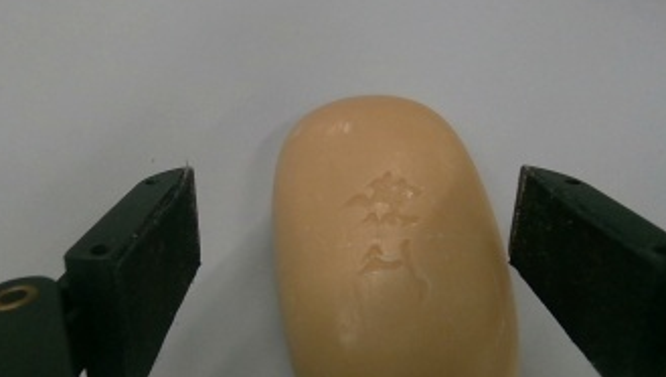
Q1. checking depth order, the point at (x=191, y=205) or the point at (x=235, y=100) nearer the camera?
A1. The point at (x=191, y=205)

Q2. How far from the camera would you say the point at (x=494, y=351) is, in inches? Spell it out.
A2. Four inches

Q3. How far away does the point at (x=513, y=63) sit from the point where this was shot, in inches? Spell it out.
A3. Six inches

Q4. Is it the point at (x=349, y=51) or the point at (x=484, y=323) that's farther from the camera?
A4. The point at (x=349, y=51)

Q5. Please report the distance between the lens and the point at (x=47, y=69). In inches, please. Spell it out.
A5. Six inches

